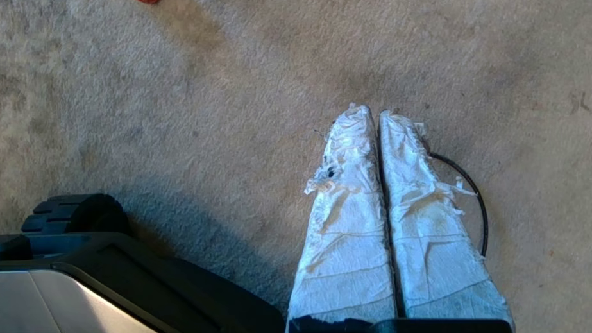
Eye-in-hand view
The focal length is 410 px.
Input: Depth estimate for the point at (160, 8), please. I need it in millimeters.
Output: Depth: 528 millimeters.
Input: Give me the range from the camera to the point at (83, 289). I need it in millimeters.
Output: Its depth is about 329 millimeters.
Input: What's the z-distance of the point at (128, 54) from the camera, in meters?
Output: 0.545 meters.
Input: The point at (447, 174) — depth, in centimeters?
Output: Close to 52.4 centimeters.
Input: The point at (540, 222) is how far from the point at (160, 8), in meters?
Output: Best guess: 0.567 meters.
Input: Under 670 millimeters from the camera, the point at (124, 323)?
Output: Yep
